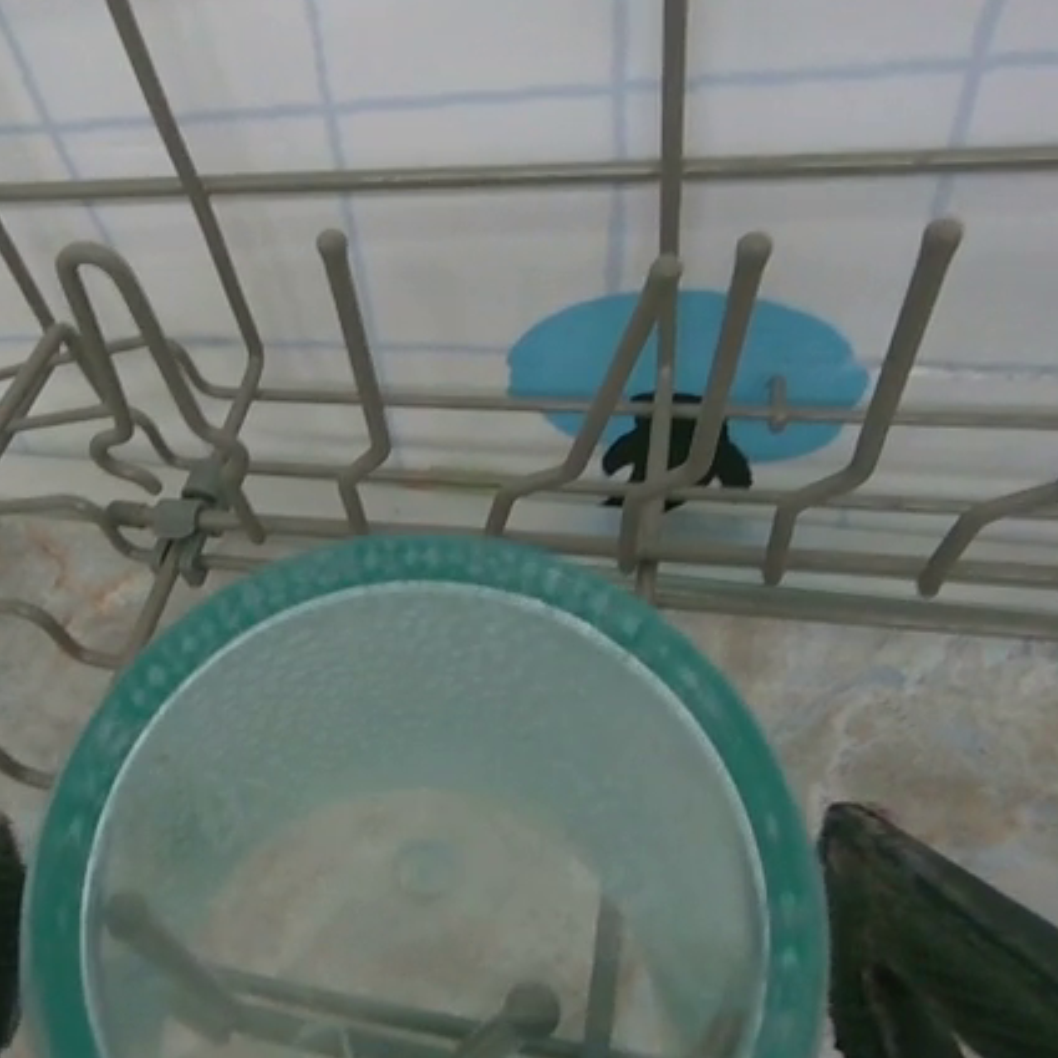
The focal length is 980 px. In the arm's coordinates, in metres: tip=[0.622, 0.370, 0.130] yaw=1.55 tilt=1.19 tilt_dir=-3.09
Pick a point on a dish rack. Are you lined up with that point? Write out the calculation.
Dish rack: at (342, 185)
Going straight down, the gripper lands at: (418, 862)
Error right in the picture: about -0.022 m
Error up in the picture: about 0.177 m
Picture right, in the arm's axes = (cos(yaw), sin(yaw)) = (cos(1.55), sin(1.55)) = (0.021, 1.000)
Picture up, in the arm's axes = (-sin(yaw), cos(yaw)) = (-1.000, 0.021)
Move = error right * picture right + error up * picture up = -0.022 * (0.021, 1.000) + 0.177 * (-1.000, 0.021) = (-0.177, -0.018) m
New position = tip + move = (0.622, 0.370) + (-0.177, -0.018) = (0.445, 0.352) m
Length of the move = sqrt((-0.177)^2 + (-0.018)^2) = 0.178 m
Lined up (within 0.02 m)? 0.178 >= 0.02, so no
